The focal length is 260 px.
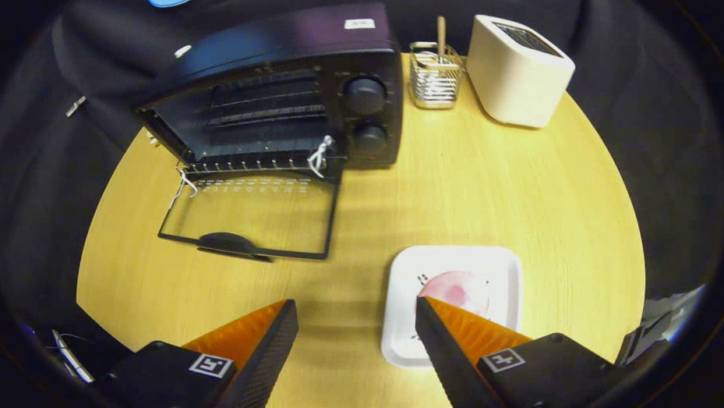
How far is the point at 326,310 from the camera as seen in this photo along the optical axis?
26.7cm

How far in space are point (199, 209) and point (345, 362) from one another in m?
0.34

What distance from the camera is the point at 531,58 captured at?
22.7 cm

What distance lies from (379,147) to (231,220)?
0.792 feet

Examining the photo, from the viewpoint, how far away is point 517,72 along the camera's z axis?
0.26 meters

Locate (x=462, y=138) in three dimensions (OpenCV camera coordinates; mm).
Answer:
(158, -117, 367)

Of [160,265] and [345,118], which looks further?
[160,265]

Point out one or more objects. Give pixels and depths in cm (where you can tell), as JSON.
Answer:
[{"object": "white square plate", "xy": [498, 267], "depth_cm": 26.3}, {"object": "white boxy appliance", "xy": [518, 71], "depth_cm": 26.0}, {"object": "black toaster oven", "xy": [289, 95]}, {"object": "wire utensil holder", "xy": [435, 76]}, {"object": "round wooden table", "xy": [475, 182], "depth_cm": 32.6}]

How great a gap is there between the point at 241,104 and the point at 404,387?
0.54 m

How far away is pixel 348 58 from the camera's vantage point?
18.4cm

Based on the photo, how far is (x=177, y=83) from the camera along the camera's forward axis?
0.21m

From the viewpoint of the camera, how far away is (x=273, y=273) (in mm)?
297

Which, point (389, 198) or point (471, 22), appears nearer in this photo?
point (389, 198)

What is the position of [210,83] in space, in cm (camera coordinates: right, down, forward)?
(-15.7, -14.3, 20.2)

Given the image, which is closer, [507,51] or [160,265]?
[507,51]

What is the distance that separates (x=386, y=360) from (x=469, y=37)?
2.832 ft

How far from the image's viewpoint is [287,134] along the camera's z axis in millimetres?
370

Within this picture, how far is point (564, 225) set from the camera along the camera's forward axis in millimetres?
272
